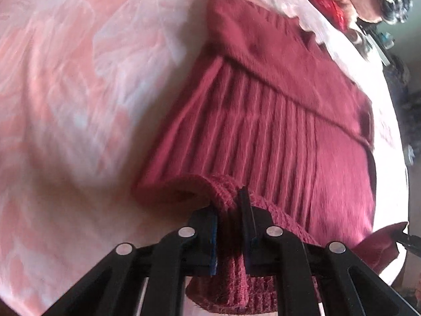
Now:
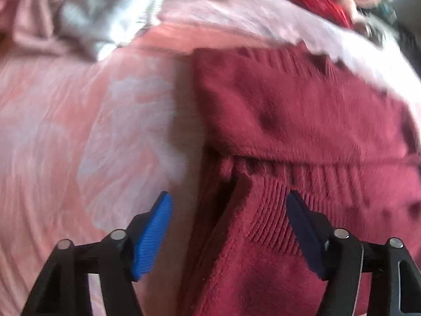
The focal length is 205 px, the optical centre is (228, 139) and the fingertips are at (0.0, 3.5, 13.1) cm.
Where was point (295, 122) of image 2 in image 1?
[274, 58]
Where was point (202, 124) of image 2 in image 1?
[207, 32]
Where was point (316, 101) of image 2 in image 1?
[294, 55]
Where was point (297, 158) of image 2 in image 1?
[269, 79]
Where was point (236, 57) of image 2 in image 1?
[244, 3]
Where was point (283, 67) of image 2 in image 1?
[276, 25]
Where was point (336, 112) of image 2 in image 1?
[307, 69]
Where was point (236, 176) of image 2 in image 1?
[221, 69]
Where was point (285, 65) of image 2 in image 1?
[278, 24]
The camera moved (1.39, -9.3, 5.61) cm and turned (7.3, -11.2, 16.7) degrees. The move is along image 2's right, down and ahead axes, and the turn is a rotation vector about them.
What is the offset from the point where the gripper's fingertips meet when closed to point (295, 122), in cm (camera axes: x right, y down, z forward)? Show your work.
Match in image 1: (274, 58)
Lens distortion: too large to triangulate
Depth ≈ 24.8 cm
Right of the camera ≈ 8.4 cm
Down from the camera ≈ -2.1 cm
From the fingertips = (right, down, depth) − fingertips = (8.4, -2.1, 24.8) − (0.0, 3.5, 13.1) = (8.4, -5.6, 11.7) cm
Between the fingers? no
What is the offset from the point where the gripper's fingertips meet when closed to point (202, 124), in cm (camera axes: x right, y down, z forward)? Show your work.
Match in image 1: (207, 32)
Lens distortion: too large to triangulate
Depth ≈ 24.2 cm
Right of the camera = (x − centre x) × depth ÷ focal length = (202 − 228) × 24.2 ÷ 205 = -3.1 cm
Down from the camera = (y − centre y) × depth ÷ focal length = (124 − 139) × 24.2 ÷ 205 = -1.8 cm
From the fingertips = (right, down, depth) − fingertips = (-3.1, -1.8, 24.2) − (0.0, 3.5, 13.1) = (-3.1, -5.3, 11.1) cm
Between the fingers? no
